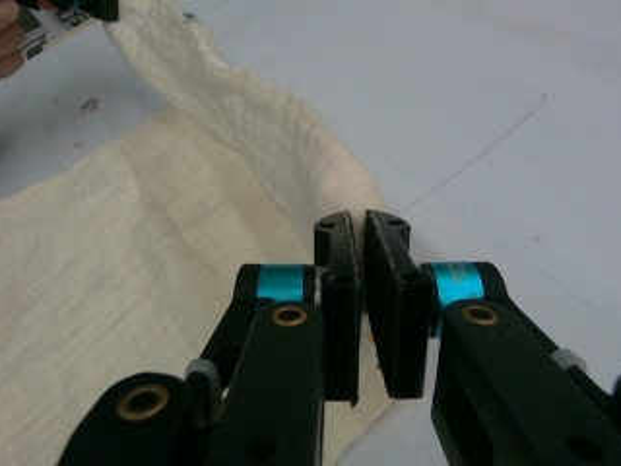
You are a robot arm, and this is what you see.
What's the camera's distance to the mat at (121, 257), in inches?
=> 10.1
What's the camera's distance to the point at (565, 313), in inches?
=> 6.6
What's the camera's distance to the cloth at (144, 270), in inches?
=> 9.6
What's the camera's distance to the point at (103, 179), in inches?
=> 12.1
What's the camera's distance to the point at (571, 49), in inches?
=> 10.1
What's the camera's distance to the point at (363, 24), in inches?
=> 13.2
